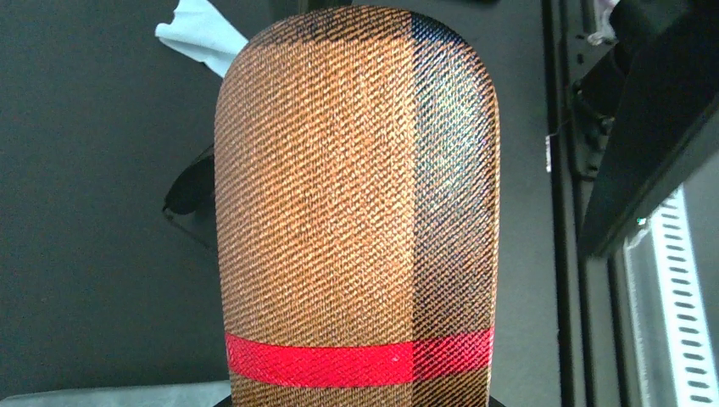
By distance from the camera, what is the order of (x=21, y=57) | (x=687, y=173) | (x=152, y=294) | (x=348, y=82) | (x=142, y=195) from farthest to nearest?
(x=21, y=57)
(x=142, y=195)
(x=152, y=294)
(x=687, y=173)
(x=348, y=82)

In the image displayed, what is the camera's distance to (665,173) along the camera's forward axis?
8.9 centimetres

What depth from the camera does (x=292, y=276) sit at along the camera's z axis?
7.4cm

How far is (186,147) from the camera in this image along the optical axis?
0.350m

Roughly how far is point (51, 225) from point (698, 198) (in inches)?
24.25

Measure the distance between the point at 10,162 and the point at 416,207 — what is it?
418 millimetres

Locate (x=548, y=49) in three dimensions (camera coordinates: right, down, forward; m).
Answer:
(0.223, -0.188, 0.440)

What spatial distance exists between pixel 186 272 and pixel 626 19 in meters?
0.424

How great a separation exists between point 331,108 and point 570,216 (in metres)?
0.359

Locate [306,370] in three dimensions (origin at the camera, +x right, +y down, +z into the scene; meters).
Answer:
(-0.012, 0.034, 0.076)

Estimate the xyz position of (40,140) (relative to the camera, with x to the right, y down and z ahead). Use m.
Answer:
(-0.300, -0.062, 0.340)

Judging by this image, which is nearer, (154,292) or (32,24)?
(154,292)

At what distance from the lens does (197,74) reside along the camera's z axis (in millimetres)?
382

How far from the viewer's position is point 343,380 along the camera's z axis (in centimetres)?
7.6

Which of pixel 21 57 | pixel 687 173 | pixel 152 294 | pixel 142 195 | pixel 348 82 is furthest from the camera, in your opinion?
pixel 21 57

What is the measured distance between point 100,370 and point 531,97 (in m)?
0.477

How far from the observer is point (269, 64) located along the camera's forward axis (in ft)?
0.232

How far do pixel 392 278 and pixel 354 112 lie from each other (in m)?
0.033

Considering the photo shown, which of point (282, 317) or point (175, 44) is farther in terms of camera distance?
point (175, 44)

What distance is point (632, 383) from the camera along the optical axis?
305 millimetres

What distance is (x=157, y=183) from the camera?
33.4cm

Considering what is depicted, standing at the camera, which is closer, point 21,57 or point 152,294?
point 152,294

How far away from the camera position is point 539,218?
35.5 cm
